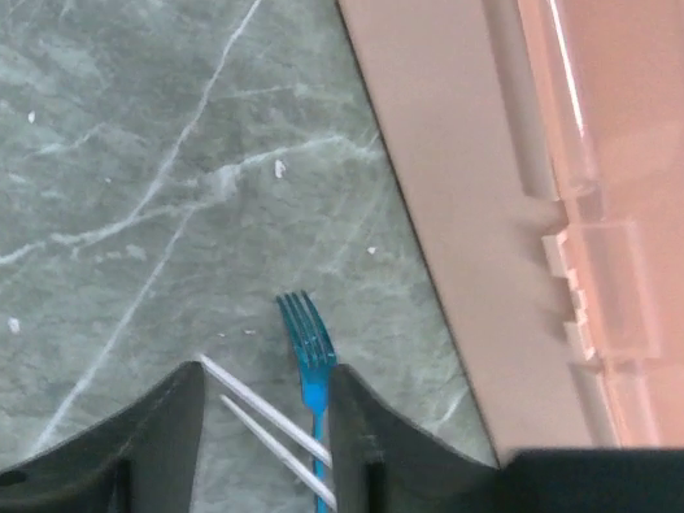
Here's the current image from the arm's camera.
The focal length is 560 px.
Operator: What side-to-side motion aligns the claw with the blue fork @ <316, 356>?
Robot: 2.0 cm to the right, more or less.
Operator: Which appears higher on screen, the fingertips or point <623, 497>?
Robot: The fingertips are higher in the image.
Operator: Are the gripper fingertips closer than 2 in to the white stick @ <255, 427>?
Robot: nope
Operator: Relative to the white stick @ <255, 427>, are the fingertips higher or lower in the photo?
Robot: In the photo, the fingertips appear higher than the white stick @ <255, 427>.
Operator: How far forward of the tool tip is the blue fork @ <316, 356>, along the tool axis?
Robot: The blue fork @ <316, 356> is 7.4 cm ahead.
